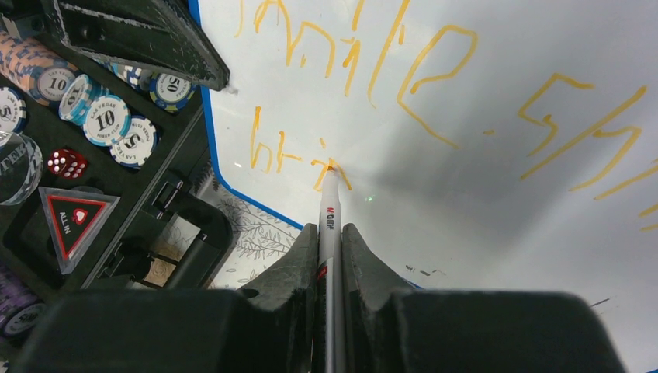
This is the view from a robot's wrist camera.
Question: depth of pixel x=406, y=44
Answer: About 12.2 centimeters.

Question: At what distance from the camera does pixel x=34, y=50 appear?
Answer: 25.9 centimeters, roughly.

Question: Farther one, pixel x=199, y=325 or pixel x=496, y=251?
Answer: My answer is pixel x=496, y=251.

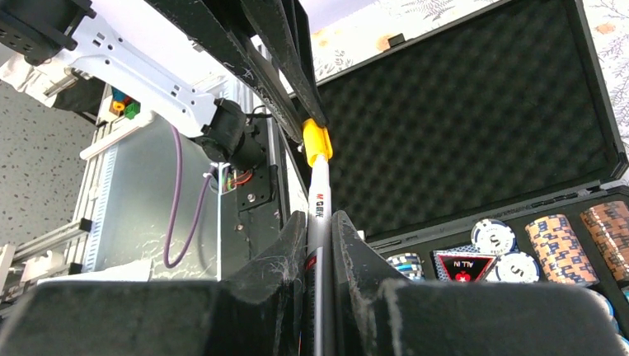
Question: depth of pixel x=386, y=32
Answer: About 65.5 centimeters.

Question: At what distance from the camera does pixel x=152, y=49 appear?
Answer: 79.5 centimeters, roughly.

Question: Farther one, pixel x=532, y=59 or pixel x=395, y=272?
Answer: My answer is pixel x=532, y=59.

